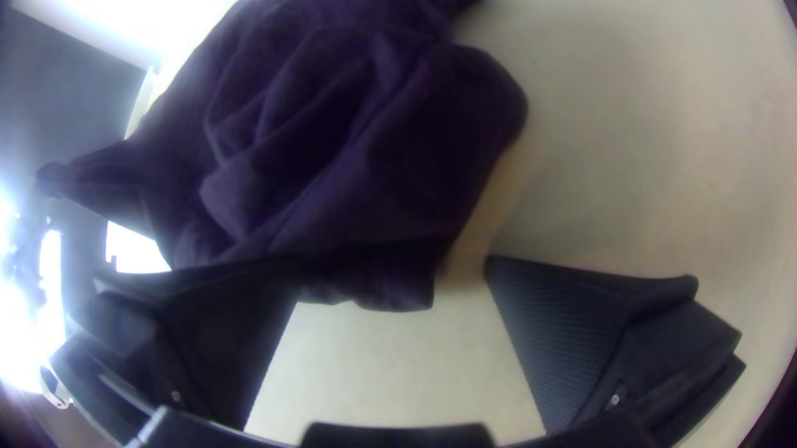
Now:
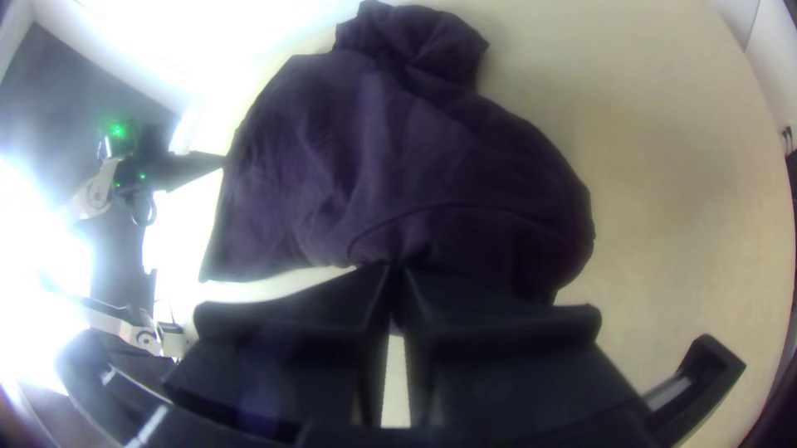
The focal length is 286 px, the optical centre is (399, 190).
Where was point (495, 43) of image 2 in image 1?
out of view
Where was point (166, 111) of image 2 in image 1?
[137, 70]
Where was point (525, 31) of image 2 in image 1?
out of view
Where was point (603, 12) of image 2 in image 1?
out of view
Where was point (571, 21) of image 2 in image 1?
out of view
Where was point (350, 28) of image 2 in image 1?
out of view
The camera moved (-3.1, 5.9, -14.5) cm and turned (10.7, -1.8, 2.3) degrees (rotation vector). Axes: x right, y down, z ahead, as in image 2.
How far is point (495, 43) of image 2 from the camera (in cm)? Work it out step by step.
In image 1: out of view, so can't triangulate
Depth ≈ 29.0 cm
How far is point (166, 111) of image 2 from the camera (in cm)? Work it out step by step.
In image 1: (137, 70)
Lens distortion: too large to triangulate
Depth ≈ 123.0 cm
